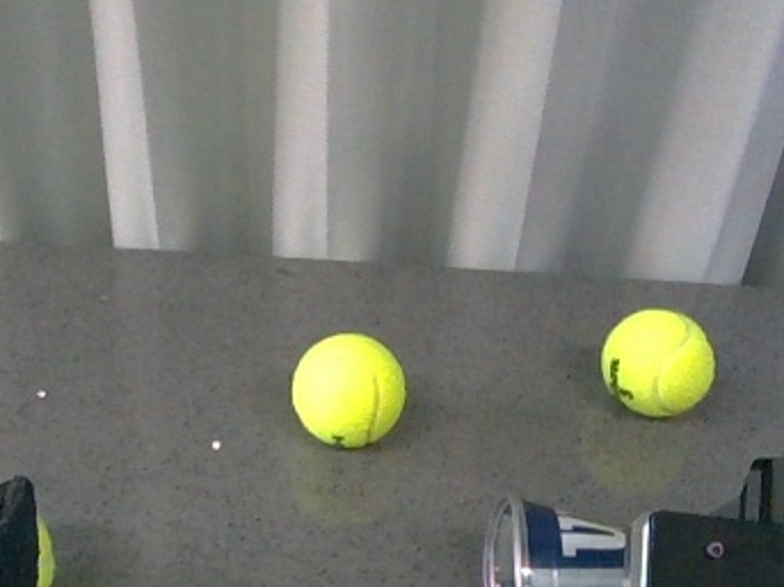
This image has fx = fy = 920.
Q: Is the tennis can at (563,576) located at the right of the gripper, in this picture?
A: yes
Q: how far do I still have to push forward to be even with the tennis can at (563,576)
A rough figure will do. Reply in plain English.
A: Moving straight along its axis, the tool tip reaches the level of the tennis can at (563,576) after 8in.
